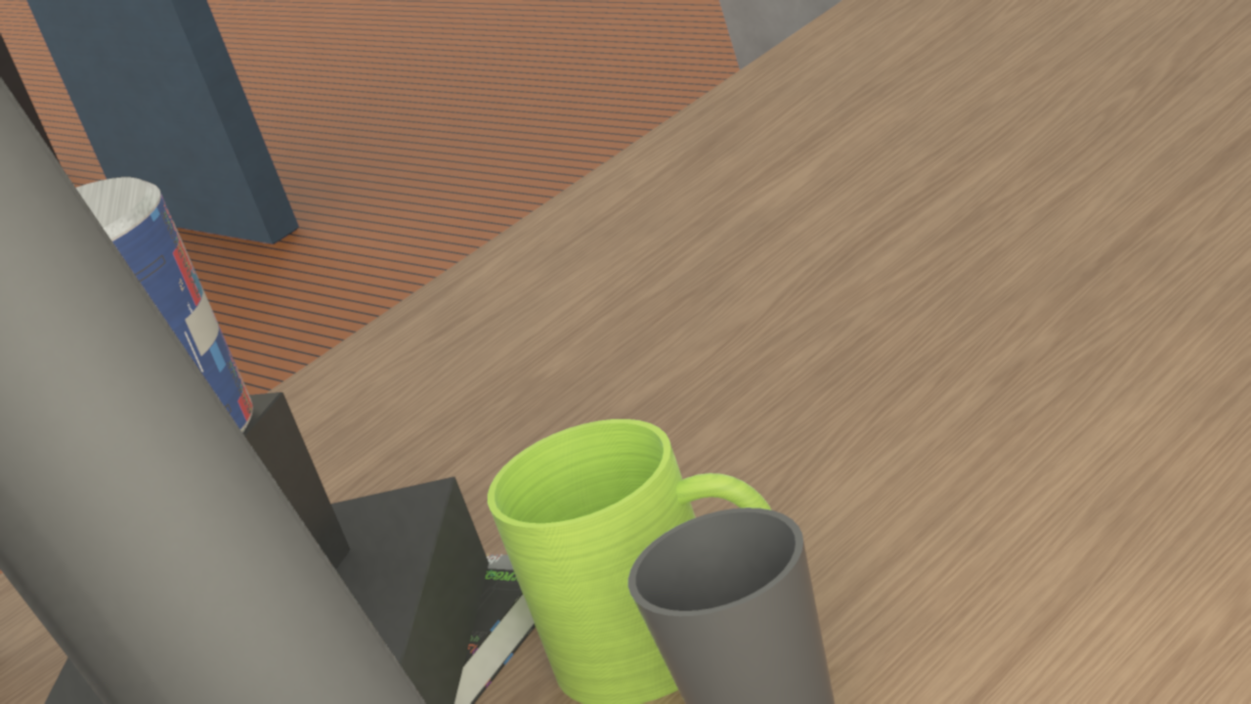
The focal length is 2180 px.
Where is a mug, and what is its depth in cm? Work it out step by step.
Location: (597, 548)
Edges: (547, 657), (664, 433)
Apparent size = sqrt((664 - 547)^2 + (657 - 433)^2) = 253 px
Actual size: about 10.9 cm
Distance from the camera = focal length * actual size / apparent size = 2180 * 10.9 / 253 = 93.9 cm
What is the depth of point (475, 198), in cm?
318.4
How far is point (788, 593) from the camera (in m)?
0.794
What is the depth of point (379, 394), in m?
1.272
